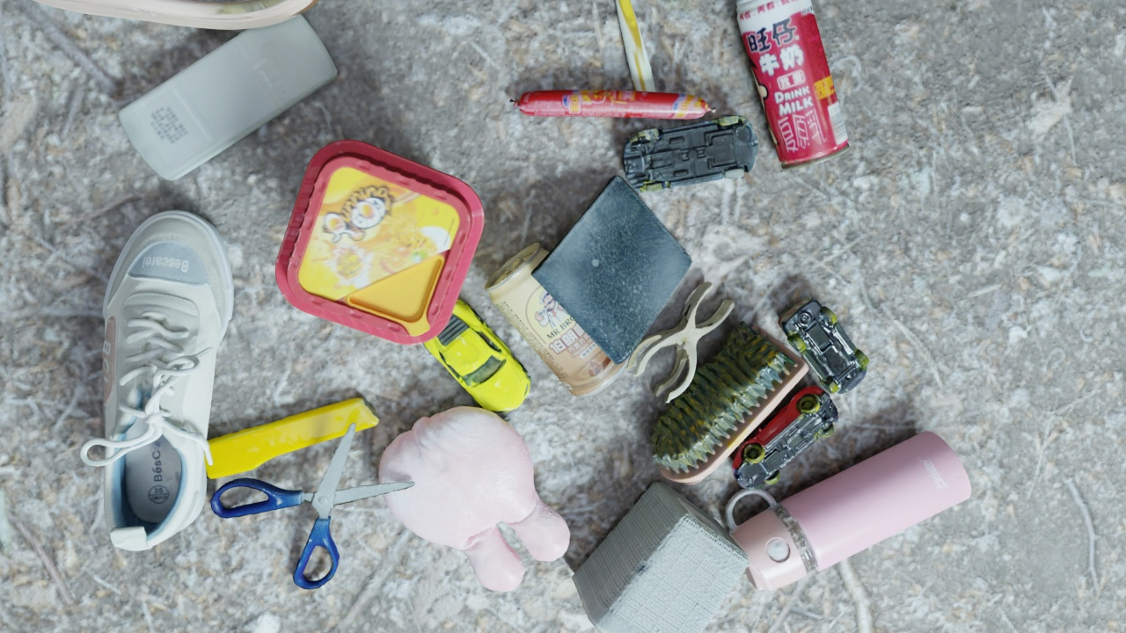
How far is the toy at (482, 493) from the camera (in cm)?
64.7
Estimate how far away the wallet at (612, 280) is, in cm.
61.3
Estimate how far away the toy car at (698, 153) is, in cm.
62.3
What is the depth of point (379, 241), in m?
0.501
